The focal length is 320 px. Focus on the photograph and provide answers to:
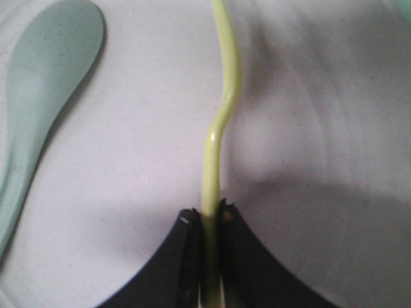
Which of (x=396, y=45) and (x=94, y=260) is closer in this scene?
(x=396, y=45)

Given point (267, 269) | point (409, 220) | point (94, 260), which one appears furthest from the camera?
point (94, 260)

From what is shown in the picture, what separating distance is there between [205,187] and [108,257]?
5.9 centimetres

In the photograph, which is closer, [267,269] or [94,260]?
[267,269]

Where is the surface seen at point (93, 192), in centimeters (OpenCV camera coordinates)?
(-5.1, 2.1, 14.9)

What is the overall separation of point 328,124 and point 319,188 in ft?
0.087

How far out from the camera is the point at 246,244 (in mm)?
86

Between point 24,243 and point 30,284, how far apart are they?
0.020 m

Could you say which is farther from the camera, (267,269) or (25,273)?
(25,273)

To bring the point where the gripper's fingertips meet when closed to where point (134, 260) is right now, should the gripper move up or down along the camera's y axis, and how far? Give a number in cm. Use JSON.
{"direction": "down", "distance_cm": 2.0}

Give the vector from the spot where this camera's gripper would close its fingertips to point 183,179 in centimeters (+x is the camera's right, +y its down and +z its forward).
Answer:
(-1.2, -1.7, 2.5)

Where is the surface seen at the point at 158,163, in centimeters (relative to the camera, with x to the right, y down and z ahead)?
(-2.0, 0.8, 14.4)

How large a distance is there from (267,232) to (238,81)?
6.5cm

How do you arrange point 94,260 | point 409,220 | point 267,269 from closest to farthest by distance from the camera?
point 267,269 < point 409,220 < point 94,260

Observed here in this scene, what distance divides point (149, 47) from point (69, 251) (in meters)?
0.102

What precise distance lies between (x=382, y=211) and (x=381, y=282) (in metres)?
0.029

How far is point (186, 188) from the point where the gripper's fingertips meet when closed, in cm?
3.0

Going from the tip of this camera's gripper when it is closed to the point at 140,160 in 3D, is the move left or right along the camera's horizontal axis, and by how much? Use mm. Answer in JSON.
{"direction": "left", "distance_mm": 32}

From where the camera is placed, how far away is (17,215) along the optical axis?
153 mm

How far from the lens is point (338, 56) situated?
0.430ft

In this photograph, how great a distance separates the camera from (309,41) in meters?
0.133

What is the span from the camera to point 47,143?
15.2 cm

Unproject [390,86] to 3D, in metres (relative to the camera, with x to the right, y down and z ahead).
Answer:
(0.075, -0.024, 0.128)

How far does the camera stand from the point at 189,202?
0.462 feet

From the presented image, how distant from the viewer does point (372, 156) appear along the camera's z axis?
5.05 inches

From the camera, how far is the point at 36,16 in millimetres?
146

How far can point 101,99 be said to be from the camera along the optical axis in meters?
0.148
